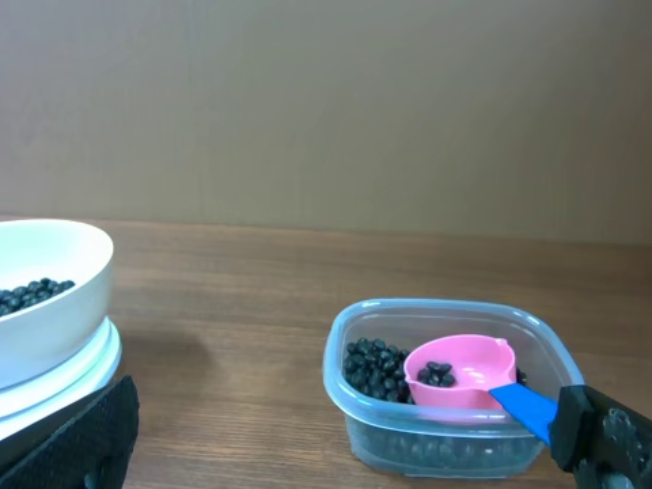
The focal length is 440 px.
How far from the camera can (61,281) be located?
397 millimetres

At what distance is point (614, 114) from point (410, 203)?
0.928 feet

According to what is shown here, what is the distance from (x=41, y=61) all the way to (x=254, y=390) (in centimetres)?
51.3

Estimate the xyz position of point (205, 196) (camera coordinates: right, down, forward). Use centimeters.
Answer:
(-16.9, -6.9, 63.6)

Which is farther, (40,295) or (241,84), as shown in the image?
(241,84)

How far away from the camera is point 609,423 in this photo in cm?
7.7

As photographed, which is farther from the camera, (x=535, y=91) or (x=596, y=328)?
(x=535, y=91)

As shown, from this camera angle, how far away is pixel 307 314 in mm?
450

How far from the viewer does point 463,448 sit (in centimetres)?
25.2

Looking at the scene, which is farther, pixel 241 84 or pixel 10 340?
pixel 241 84

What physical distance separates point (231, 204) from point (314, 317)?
264mm

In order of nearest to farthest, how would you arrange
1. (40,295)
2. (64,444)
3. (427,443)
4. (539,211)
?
(64,444), (427,443), (40,295), (539,211)

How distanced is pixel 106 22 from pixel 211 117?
0.528ft

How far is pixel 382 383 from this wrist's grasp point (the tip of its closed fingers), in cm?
21.1

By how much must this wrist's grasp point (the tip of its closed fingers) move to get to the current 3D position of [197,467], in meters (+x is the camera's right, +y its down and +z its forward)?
(-0.089, 0.111, 0.197)

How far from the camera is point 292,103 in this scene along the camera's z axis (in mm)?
571

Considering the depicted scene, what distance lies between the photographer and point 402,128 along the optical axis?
0.571 meters

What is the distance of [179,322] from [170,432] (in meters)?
0.134

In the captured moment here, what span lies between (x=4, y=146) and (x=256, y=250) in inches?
15.18

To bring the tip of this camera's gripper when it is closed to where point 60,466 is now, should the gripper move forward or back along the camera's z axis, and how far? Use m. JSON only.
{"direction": "back", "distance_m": 0.020}

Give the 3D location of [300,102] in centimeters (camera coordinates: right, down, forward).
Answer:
(-3.1, -18.3, 56.9)

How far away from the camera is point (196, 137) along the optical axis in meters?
0.601

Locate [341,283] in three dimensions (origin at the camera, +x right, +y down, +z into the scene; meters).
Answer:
(0.019, 0.044, 0.504)

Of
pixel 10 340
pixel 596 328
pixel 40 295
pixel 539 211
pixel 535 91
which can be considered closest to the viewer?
pixel 10 340

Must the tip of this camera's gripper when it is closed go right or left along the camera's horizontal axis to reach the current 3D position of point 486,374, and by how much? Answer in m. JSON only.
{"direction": "right", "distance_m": 0.109}

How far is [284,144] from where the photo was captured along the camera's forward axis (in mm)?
595

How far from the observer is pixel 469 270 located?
0.534 meters
